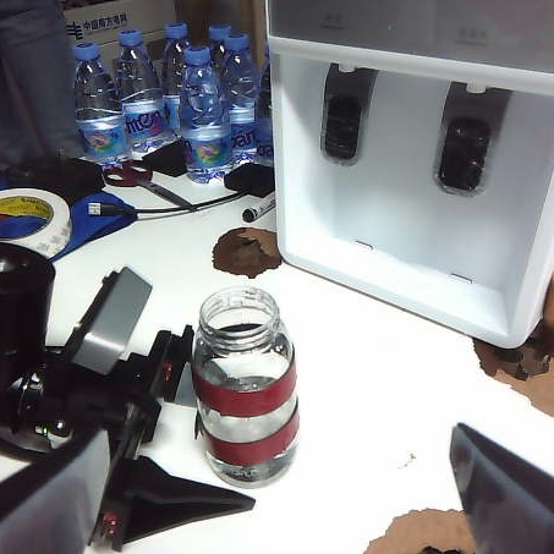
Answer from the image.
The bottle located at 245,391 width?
0.061 m
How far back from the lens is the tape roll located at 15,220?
0.646 m
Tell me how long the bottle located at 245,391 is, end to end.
0.136 m
